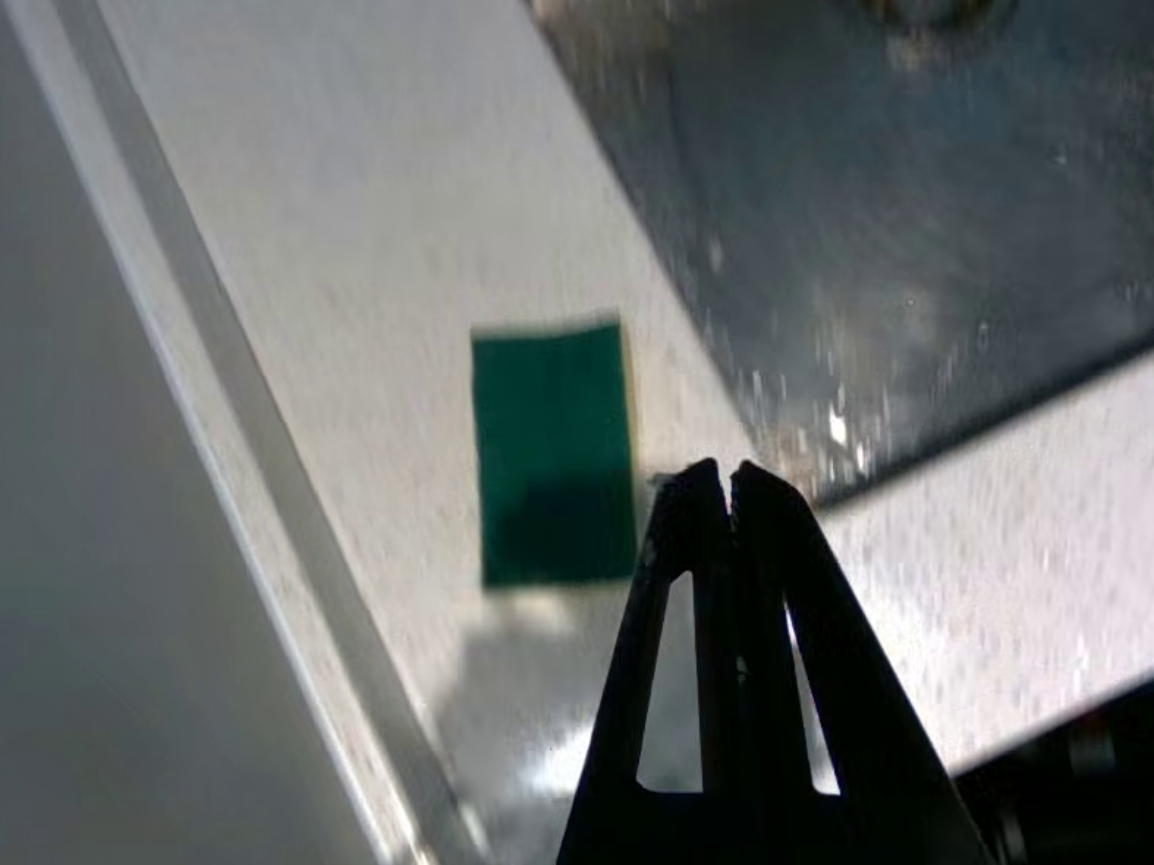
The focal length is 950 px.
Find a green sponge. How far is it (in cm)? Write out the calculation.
Pixel: (553, 446)
Endpoints: (548, 333), (561, 584)
Span in pixels = √((561 - 548)² + (584 - 333)²) = 251 px
Real span ≈ 8.7 cm
Depth = focal length × real span / span in pixels = 950 × 8.7 / 251 = 32.9 cm
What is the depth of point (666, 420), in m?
0.348
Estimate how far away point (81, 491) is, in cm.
24.6
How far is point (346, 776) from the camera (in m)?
0.297
